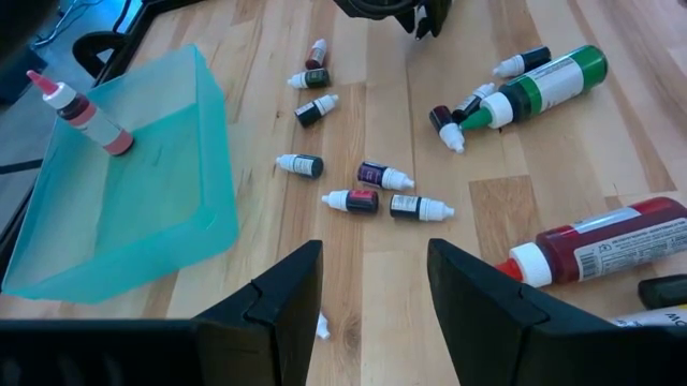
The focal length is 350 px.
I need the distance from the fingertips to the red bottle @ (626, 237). roughly 179 millimeters
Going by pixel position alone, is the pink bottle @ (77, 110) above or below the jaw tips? above
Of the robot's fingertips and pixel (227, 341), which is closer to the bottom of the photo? pixel (227, 341)
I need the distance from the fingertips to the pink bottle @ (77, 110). roughly 422 millimeters
